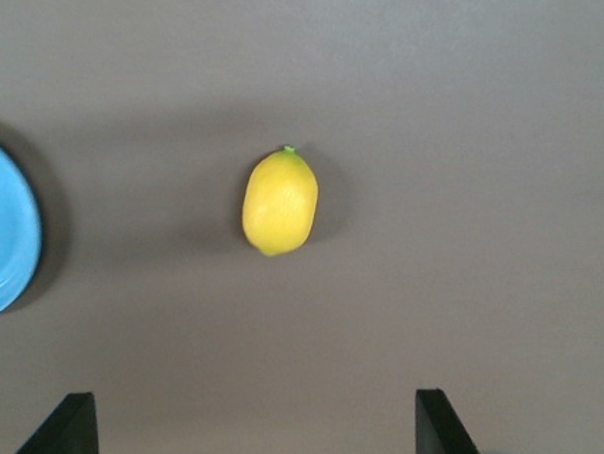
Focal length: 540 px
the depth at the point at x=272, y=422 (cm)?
56.3 centimetres
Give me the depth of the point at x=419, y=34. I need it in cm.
45.4 centimetres
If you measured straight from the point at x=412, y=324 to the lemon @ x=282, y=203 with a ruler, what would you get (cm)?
19.0 centimetres
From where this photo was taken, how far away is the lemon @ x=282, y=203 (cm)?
44.0 centimetres
